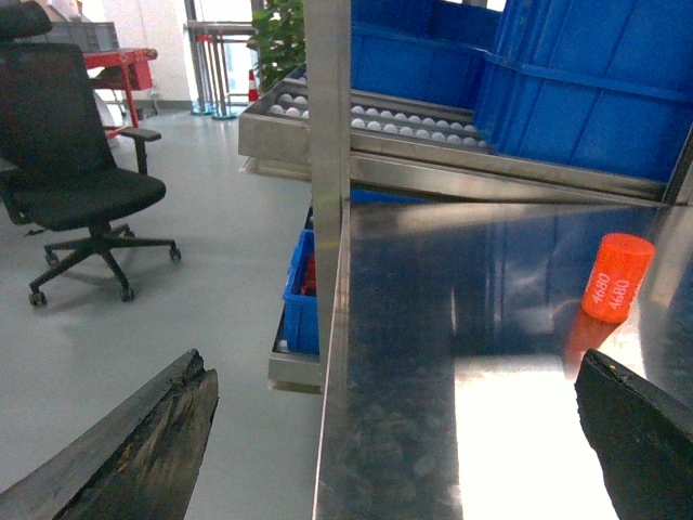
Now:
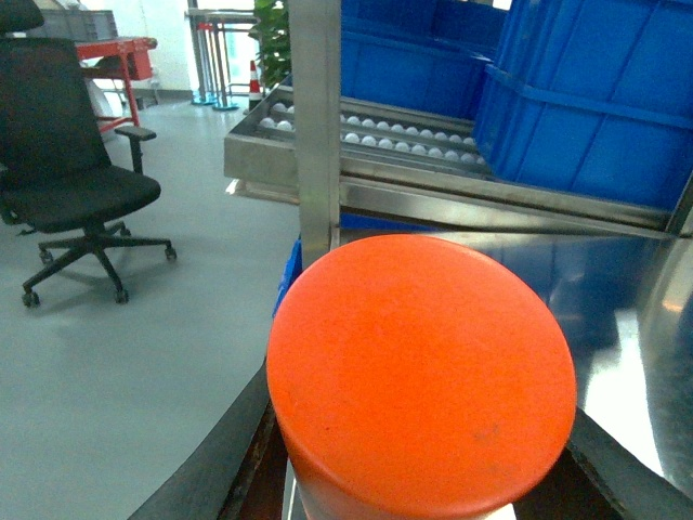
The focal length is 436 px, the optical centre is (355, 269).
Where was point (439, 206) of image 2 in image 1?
[445, 178]
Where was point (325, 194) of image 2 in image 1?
[336, 167]
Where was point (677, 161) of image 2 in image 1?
[670, 135]
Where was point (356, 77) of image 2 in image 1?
[360, 71]
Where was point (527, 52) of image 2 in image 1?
[525, 33]
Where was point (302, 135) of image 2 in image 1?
[315, 112]
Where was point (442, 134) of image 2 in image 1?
[443, 122]
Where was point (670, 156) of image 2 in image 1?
[664, 129]
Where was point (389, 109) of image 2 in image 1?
[392, 100]
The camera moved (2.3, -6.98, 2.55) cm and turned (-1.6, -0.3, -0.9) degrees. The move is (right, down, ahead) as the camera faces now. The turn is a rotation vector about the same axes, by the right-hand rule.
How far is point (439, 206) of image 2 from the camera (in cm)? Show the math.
Match in image 1: (445, 178)
Lens distortion: small
Corrected for the turn = (445, 178) rotated by (1.6, 0.3, 0.9) degrees = (449, 167)
Parallax in y = 167 - 206 = -39 px
Pixels from centre = 167 - 269 = -102 px
Depth = (focal length * move down - pixels from centre * move ahead) / parallax = (436 * (-6.98) - (-102) * 2.55) / (-39) = (-3043.28 - (-260.1)) / (-39) = -2783.18 / (-39) = 71.4 cm
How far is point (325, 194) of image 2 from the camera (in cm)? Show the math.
Match in image 1: (336, 167)
Lens distortion: small
Corrected for the turn = (336, 167) rotated by (1.6, 0.3, 0.9) degrees = (340, 154)
Parallax in y = 154 - 194 = -40 px
Pixels from centre = 154 - 269 = -115 px
Depth = (focal length * move down - pixels from centre * move ahead) / parallax = (436 * (-6.98) - (-115) * 2.55) / (-40) = (-3043.28 - (-293.25)) / (-40) = -2750.03 / (-40) = 68.8 cm
